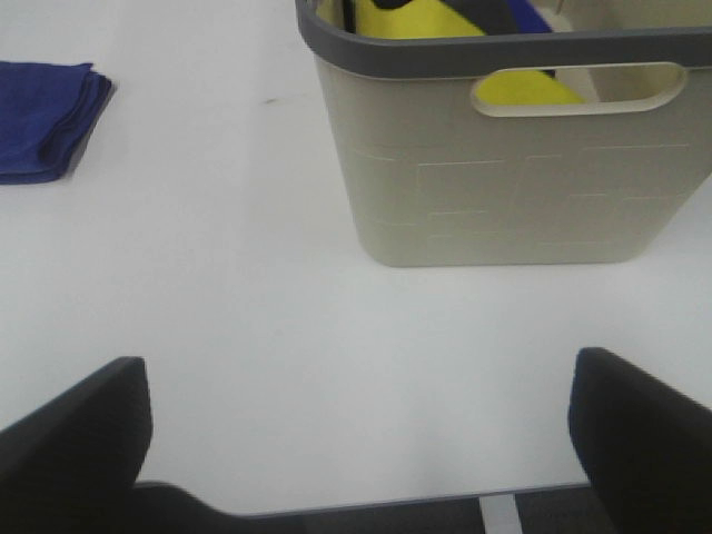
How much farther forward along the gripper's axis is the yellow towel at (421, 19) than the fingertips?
Approx. 35.8 cm.
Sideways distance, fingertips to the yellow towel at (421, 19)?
5.7 cm to the right.
